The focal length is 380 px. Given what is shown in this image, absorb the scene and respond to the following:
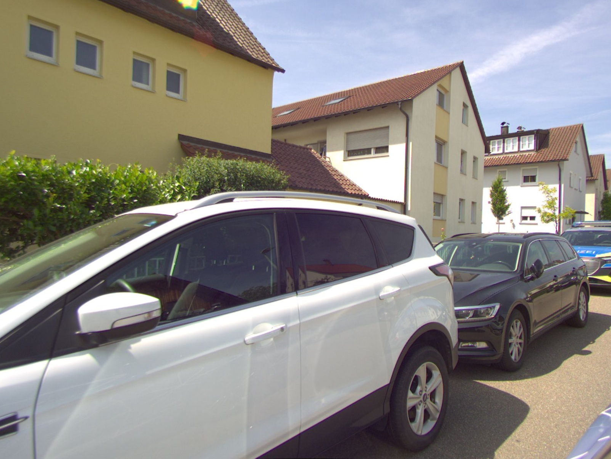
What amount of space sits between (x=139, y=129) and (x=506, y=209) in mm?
25375

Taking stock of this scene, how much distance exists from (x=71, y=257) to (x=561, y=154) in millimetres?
33052

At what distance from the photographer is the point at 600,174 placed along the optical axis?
3862 cm

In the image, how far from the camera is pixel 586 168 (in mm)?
32846

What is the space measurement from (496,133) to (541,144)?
3.44m

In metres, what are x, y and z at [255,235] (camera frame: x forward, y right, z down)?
(2.01, -0.26, 0.03)

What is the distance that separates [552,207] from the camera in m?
25.1

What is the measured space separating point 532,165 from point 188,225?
108 feet

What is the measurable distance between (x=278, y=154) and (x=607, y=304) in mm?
9736

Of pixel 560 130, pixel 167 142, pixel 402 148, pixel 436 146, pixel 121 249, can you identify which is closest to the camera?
pixel 121 249

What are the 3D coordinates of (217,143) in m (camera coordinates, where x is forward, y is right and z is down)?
(10.91, -2.53, -2.38)

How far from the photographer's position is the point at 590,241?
1094cm

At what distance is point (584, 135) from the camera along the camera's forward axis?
31.3 metres

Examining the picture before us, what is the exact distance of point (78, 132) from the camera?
844 centimetres

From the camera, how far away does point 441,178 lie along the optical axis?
19.0m

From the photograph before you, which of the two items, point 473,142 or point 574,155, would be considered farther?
point 574,155

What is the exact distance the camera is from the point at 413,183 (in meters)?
16.5

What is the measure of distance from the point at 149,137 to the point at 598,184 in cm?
4480

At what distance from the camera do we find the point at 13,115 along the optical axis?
7632 millimetres

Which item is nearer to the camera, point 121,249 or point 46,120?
point 121,249

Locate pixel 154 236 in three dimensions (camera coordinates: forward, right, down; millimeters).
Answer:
(1514, -601, 25)

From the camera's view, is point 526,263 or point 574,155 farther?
point 574,155

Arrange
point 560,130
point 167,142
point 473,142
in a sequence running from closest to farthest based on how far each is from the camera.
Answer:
point 167,142, point 473,142, point 560,130
